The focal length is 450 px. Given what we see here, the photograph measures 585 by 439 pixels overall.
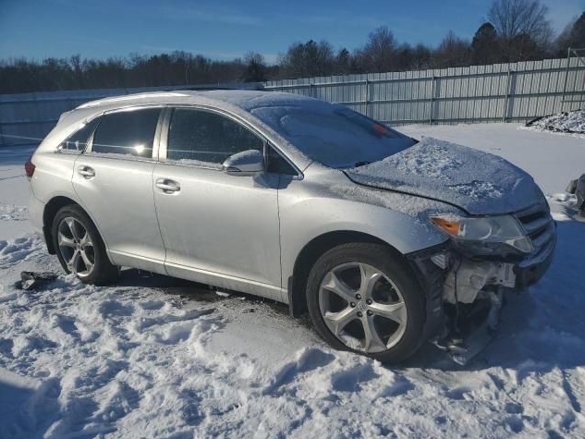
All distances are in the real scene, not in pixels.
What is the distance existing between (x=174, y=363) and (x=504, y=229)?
213cm

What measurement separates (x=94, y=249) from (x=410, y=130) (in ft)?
59.9

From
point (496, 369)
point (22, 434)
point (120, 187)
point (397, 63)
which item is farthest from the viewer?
point (397, 63)

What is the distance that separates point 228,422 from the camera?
90.4 inches

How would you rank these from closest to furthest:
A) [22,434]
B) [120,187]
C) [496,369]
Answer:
[22,434], [496,369], [120,187]

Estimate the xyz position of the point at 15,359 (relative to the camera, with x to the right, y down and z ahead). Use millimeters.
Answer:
(-1787, 905, 2925)

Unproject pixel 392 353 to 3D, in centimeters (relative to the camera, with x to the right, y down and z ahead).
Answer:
(59, 80, 270)

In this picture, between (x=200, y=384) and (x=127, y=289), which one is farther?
(x=127, y=289)

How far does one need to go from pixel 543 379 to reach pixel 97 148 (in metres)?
3.77

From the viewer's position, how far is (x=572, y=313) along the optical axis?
10.5 ft

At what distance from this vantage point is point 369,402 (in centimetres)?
242

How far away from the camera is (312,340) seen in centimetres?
307

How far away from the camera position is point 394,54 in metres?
58.8

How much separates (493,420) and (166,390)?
1.73 metres

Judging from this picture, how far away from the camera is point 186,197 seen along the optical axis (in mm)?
3311

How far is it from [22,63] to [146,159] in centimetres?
5027

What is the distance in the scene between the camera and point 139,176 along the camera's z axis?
3.57 meters

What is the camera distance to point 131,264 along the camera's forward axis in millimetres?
3863

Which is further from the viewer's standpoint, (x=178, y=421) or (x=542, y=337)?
(x=542, y=337)

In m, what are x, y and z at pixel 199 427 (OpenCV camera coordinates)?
(-0.47, 1.04, 2.27)

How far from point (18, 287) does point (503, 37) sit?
53126mm

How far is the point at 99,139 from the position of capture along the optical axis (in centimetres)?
401

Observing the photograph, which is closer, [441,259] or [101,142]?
[441,259]
